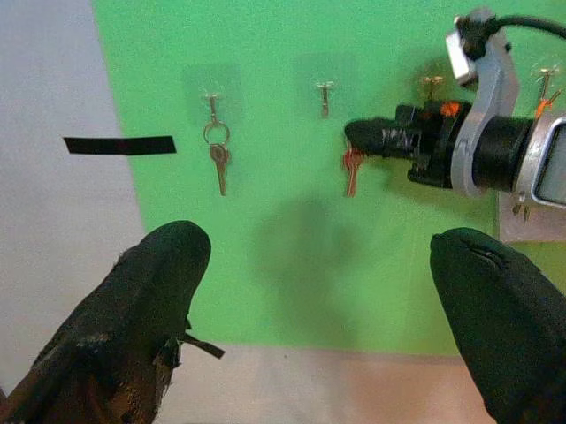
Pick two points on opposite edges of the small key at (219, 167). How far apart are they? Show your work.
Physical size: about 4.6 cm
Endpoints: (219, 143), (219, 189)
Size in the image = 189 - 143 = 46 px
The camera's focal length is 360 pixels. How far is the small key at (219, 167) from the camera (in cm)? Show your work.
Depth = focal length * physical size / size in the image = 360 * 4.6 / 46 = 36.0 cm
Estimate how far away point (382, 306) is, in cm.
39.9
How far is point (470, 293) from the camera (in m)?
0.082
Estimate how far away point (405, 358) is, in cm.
43.1
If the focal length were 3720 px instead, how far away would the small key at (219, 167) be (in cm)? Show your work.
Depth = focal length * physical size / size in the image = 3720 * 4.6 / 46 = 372.0 cm
